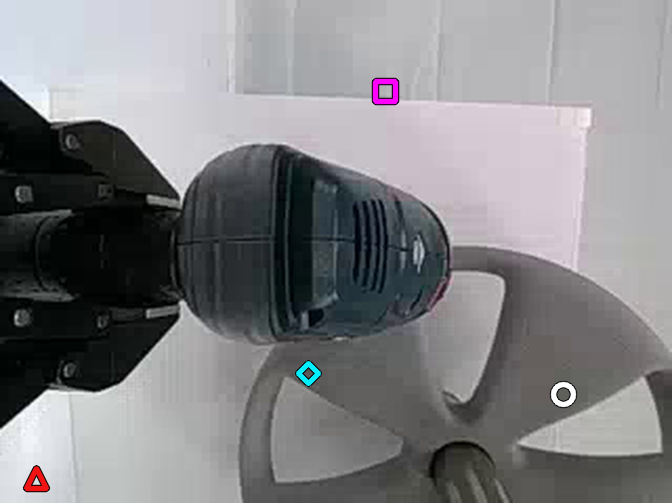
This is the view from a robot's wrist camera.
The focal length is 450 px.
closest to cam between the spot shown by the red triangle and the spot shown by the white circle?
The spot shown by the white circle.
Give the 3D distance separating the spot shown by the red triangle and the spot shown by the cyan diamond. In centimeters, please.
22.3cm.
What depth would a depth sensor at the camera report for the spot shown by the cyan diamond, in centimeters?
27.4cm.
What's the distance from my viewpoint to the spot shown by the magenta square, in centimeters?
91.4cm.
